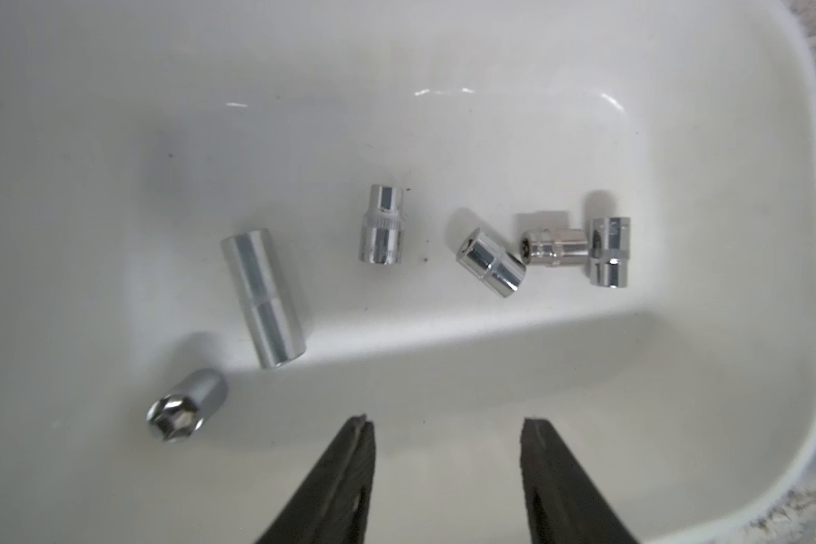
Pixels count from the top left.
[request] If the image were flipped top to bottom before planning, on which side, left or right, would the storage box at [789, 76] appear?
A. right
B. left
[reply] A. right
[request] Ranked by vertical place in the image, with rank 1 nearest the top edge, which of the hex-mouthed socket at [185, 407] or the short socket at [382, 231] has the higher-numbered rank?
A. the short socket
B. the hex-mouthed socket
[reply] B. the hex-mouthed socket
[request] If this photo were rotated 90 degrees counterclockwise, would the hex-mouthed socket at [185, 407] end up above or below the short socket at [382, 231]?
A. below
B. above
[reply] A. below
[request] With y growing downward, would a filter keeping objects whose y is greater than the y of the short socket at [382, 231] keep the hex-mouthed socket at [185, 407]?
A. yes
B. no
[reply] A. yes
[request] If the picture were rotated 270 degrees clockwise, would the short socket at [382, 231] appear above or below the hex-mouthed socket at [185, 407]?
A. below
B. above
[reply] B. above
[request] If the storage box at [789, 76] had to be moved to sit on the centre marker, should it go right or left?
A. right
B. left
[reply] B. left
